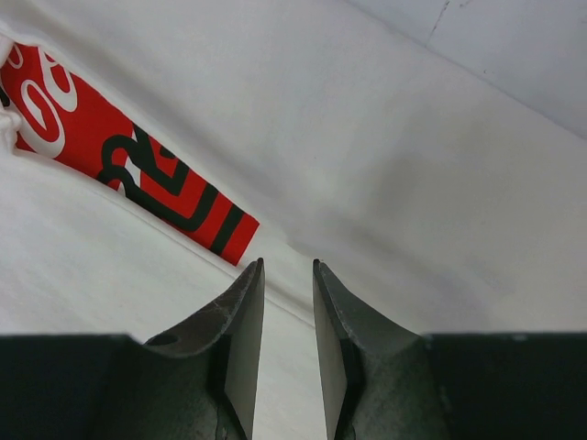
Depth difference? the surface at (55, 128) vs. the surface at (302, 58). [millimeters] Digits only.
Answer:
34
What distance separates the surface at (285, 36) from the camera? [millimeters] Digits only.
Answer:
166
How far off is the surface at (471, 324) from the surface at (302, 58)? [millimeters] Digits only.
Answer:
152
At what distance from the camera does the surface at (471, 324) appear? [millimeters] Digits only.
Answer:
175
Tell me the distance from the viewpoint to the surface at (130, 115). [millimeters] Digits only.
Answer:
189
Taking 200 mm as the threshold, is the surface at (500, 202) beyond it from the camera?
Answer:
No
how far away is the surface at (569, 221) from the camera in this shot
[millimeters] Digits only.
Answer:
157
